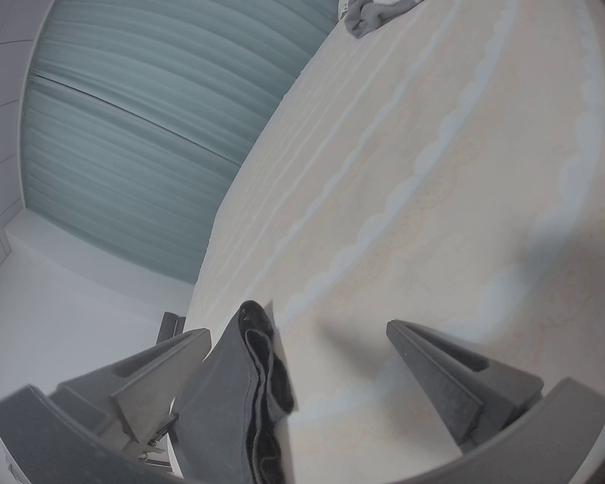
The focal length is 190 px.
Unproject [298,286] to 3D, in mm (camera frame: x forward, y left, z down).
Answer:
(161, 3, 38)

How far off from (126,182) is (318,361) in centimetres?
202.6

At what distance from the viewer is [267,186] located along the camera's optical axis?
364mm

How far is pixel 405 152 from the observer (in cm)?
11.4

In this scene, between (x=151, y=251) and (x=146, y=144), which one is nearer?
(x=146, y=144)

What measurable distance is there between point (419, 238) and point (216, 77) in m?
1.585

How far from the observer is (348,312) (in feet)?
0.361

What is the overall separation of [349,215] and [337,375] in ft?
0.345

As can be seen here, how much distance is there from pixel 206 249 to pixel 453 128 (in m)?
2.150

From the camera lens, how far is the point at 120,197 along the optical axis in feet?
4.360

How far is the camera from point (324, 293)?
133 millimetres

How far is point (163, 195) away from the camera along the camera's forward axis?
1449 mm

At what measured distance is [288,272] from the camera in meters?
0.183

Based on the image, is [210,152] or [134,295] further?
[134,295]

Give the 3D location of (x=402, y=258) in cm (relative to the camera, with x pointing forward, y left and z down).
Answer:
(9.4, -5.1, 0.9)

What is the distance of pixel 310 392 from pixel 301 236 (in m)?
0.130

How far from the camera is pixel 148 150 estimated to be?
3.877ft

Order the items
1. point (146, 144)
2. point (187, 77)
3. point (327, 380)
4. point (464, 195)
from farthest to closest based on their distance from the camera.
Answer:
point (146, 144)
point (187, 77)
point (327, 380)
point (464, 195)

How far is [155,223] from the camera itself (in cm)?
158.7

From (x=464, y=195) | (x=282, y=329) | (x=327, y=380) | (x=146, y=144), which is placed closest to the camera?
(x=464, y=195)

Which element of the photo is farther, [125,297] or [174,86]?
[125,297]

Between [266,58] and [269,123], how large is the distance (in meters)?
0.627

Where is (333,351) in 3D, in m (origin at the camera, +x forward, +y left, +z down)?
(0.107, -0.019, 0.065)
